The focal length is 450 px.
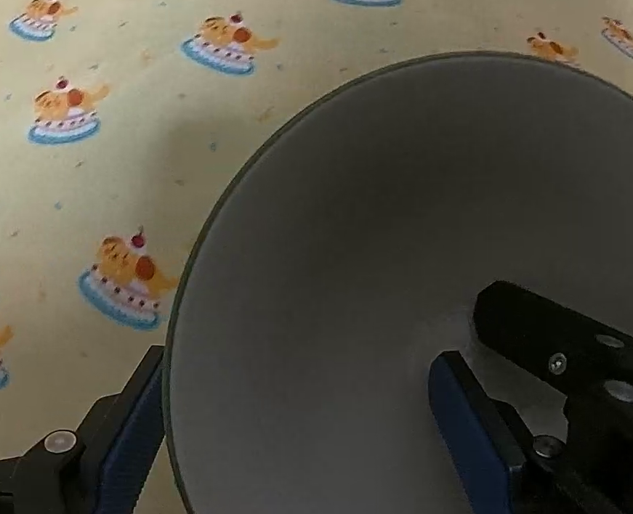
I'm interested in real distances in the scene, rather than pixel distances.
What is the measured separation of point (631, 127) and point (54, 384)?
201 millimetres

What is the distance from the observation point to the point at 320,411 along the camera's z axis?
0.330ft

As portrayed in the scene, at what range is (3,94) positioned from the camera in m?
0.17

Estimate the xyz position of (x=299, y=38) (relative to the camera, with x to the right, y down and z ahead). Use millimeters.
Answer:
(-8, -103, 192)

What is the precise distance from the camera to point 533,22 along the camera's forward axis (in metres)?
0.21

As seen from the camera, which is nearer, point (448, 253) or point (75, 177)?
point (448, 253)

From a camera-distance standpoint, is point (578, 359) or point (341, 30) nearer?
point (578, 359)

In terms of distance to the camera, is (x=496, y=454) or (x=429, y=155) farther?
(x=429, y=155)

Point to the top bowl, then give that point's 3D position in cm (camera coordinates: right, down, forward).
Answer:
[445,311], at (3.5, 1.5, 11.7)

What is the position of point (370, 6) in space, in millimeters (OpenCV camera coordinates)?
(28, -127, 201)

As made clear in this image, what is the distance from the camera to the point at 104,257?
0.531 feet

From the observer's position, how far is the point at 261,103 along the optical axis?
0.18 metres

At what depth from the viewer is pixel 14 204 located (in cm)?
16.2

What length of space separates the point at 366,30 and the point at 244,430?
0.19 metres

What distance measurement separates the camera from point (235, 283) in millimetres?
82

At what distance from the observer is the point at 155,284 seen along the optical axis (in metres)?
0.16

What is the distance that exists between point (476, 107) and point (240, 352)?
70 millimetres
